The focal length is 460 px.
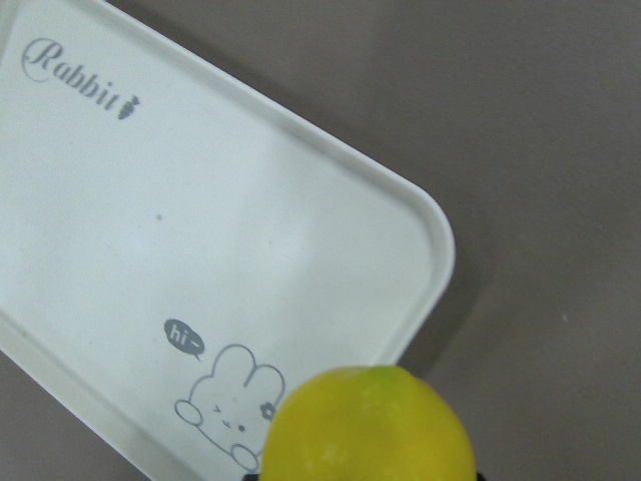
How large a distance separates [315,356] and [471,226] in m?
0.103

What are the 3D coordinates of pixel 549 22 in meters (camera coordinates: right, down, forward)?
(0.097, -0.092, 0.197)

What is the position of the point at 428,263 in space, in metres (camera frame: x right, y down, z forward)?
(0.051, 0.011, 0.221)

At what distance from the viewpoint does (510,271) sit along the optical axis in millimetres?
212

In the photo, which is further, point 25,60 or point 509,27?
point 25,60

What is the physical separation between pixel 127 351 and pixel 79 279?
0.054 meters

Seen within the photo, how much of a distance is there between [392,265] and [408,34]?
0.355 feet

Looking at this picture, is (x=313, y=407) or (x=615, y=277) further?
(x=615, y=277)

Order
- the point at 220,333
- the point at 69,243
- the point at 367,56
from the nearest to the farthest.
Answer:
the point at 367,56
the point at 220,333
the point at 69,243

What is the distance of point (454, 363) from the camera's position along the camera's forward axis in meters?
0.225

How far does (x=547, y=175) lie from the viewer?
20.4 centimetres

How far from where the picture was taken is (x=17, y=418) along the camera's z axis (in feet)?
1.036

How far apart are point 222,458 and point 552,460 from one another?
175 mm

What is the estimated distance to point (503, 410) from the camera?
0.723ft

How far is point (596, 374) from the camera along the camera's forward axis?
0.678 ft

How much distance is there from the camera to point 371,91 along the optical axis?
0.222m

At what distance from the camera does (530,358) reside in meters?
0.214

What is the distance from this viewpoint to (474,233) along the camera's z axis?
0.705 ft

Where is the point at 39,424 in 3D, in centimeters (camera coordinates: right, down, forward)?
(-19.0, 12.5, 31.0)

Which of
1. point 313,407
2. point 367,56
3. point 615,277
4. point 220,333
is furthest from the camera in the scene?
point 220,333

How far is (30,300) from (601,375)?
12.88 inches

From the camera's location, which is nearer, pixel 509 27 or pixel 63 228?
pixel 509 27

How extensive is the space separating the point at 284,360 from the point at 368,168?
0.111m
